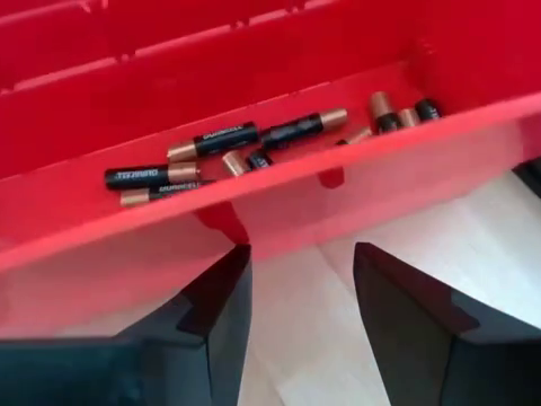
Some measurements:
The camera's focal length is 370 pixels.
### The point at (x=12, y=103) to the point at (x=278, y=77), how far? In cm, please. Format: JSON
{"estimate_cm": 11.3}

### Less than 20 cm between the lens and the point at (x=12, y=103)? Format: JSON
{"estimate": true}

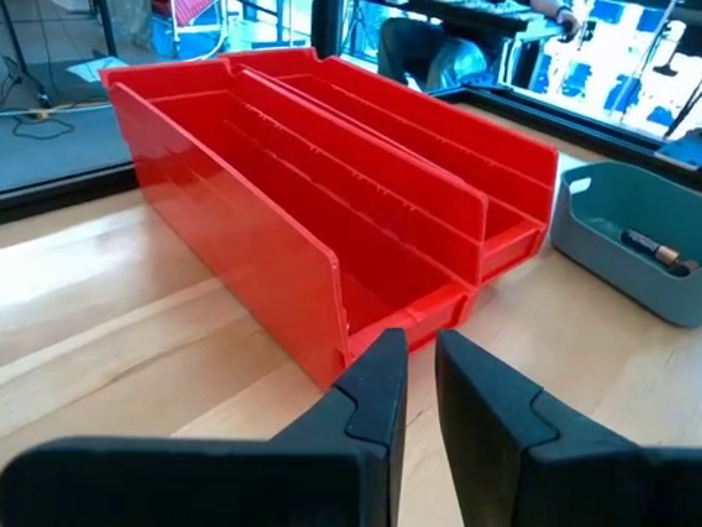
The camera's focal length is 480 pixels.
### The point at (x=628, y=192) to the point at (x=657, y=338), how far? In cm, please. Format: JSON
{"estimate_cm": 17.0}

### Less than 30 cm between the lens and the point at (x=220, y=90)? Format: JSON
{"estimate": false}

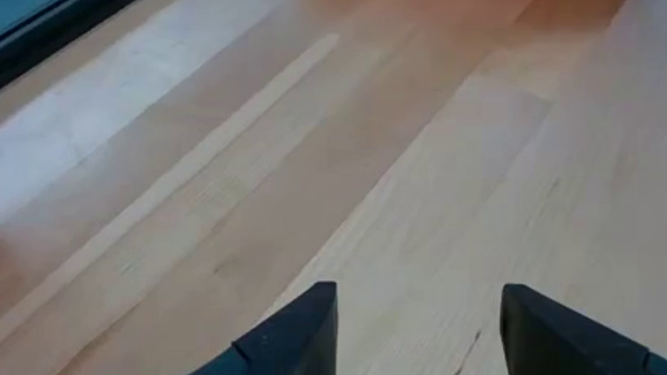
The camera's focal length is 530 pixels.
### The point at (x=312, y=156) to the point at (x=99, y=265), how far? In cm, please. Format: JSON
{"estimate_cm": 10.9}

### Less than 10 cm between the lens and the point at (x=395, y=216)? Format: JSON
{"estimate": false}

